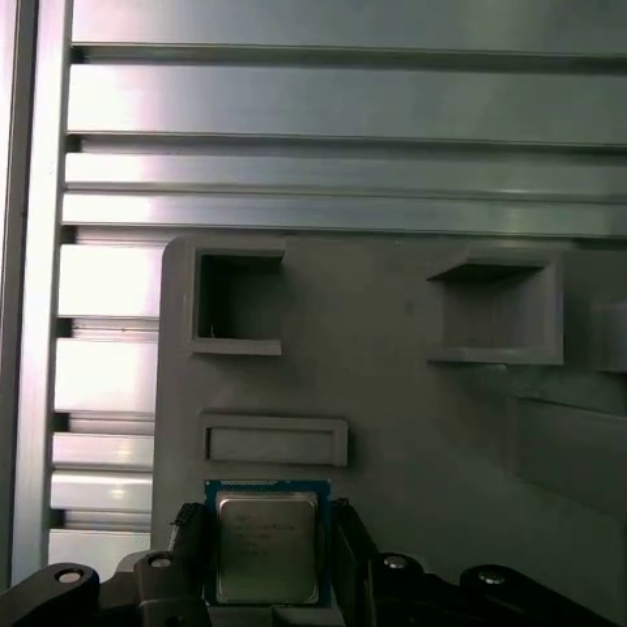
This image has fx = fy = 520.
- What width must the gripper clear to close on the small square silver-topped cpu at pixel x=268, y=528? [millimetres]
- around 27 mm
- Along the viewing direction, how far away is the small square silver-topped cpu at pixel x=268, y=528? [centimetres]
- around 14.5 cm
